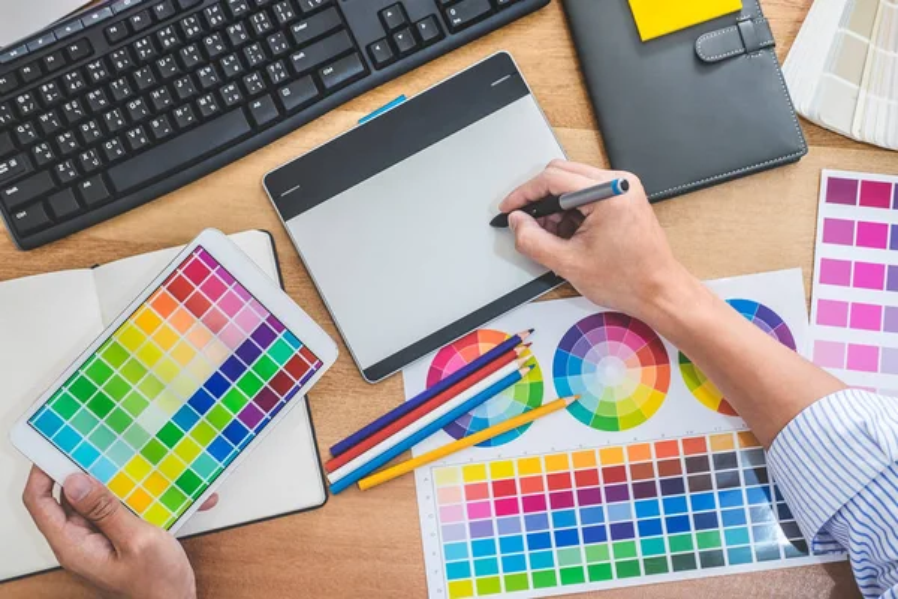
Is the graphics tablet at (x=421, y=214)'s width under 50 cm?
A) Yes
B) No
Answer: A) Yes
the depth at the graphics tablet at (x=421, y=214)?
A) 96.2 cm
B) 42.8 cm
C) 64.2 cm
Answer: A) 96.2 cm
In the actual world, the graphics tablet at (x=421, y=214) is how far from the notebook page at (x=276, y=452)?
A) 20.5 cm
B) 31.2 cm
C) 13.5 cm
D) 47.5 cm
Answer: A) 20.5 cm
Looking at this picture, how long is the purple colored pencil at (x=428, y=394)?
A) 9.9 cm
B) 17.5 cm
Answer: B) 17.5 cm
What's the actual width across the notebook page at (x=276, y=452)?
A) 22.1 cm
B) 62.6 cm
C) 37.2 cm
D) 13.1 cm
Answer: D) 13.1 cm
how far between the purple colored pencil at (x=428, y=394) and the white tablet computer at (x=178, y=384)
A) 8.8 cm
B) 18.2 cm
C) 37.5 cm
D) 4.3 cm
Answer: B) 18.2 cm
